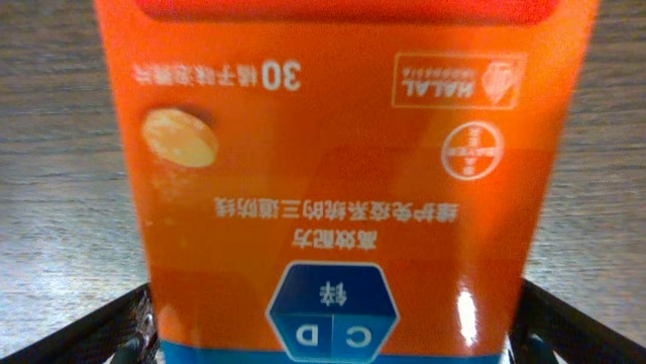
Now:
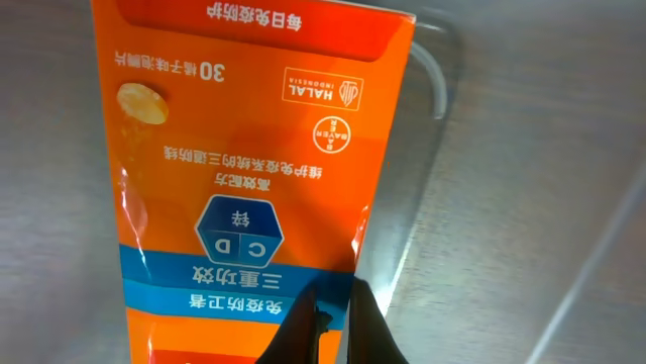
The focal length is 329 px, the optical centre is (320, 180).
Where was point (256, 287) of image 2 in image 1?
out of view
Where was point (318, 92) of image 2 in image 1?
moved
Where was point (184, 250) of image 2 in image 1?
moved
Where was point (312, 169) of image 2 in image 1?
moved
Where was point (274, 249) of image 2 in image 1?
moved
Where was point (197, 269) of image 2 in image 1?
out of view
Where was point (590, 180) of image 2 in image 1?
out of view
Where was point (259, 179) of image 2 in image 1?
moved
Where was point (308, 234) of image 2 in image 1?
moved
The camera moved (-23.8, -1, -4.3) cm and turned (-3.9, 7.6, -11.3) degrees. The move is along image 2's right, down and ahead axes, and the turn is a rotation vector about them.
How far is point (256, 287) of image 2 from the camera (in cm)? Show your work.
Same point in image 1: out of view, so can't triangulate
Depth by eye ≈ 9.9 cm
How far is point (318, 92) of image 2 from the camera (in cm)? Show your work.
Same point in image 1: it moved, so can't triangulate
Depth by eye ≈ 8.2 cm
